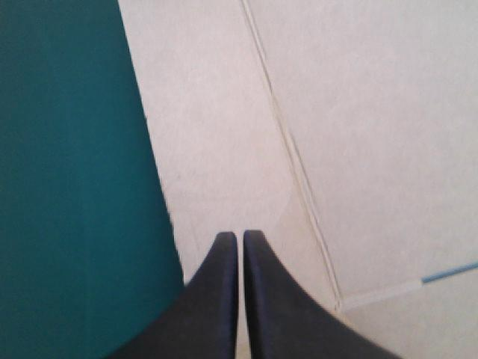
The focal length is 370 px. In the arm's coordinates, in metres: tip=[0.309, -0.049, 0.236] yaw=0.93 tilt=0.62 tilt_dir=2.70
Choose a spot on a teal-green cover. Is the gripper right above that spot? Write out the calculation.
Teal-green cover: at (67, 187)
Going straight down, the gripper lands at: (269, 253)
Offset right in the picture ≈ -0.169 m
Offset up in the picture ≈ 0.060 m
Picture right, in the arm's axes = (cos(yaw), sin(yaw)) = (cos(0.93), sin(0.93)) = (0.598, 0.802)
Picture up, in the arm's axes = (-sin(yaw), cos(yaw)) = (-0.802, 0.598)
Move = offset right × picture right + offset up × picture up = -0.169 × (0.598, 0.802) + 0.060 × (-0.802, 0.598) = (-0.149, -0.100) m
Goal = tip + move = (0.309, -0.049) + (-0.149, -0.100) = (0.160, -0.149) m
Distance to move = √((-0.149)² + (-0.100)²) = 0.179 m
Lined up (within 0.02 m)? 0.179 ≥ 0.02, so no
